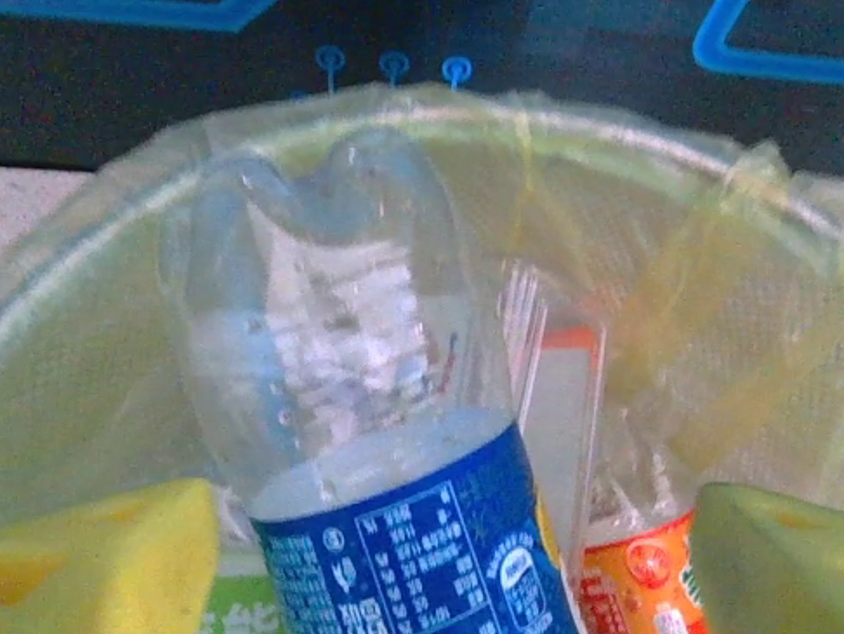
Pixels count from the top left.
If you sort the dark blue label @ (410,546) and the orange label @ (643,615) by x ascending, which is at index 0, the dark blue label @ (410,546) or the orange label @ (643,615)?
The dark blue label.
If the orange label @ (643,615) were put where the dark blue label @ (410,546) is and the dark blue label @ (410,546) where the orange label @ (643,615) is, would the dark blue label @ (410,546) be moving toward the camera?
No.
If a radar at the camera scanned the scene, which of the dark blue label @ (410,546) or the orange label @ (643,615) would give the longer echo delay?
The orange label.
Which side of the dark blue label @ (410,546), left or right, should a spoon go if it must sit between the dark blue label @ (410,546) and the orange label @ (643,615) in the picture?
Right.
